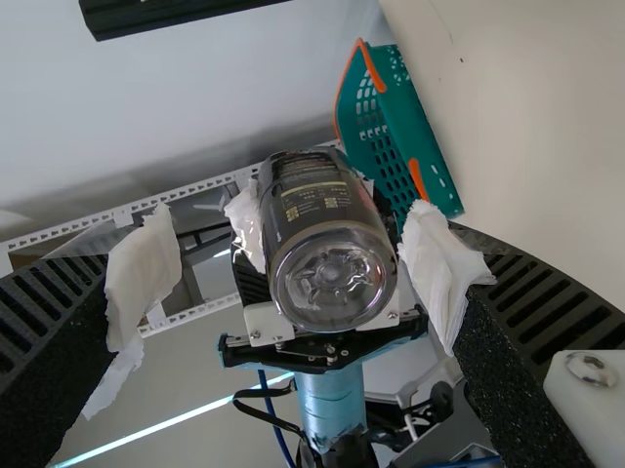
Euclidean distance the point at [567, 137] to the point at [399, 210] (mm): 477
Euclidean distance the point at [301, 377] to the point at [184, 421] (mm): 2350
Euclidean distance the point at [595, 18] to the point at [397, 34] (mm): 346
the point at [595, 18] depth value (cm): 34.3
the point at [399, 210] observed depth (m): 0.877
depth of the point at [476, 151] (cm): 55.8
